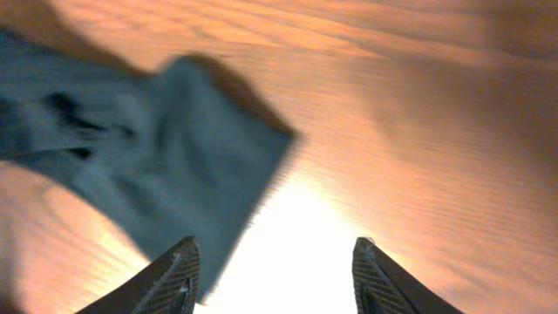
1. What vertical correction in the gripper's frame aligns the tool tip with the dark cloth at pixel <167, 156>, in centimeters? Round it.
The gripper should go 5 centimeters down.
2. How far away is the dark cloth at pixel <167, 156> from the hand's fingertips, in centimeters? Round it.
The gap is 24 centimeters.
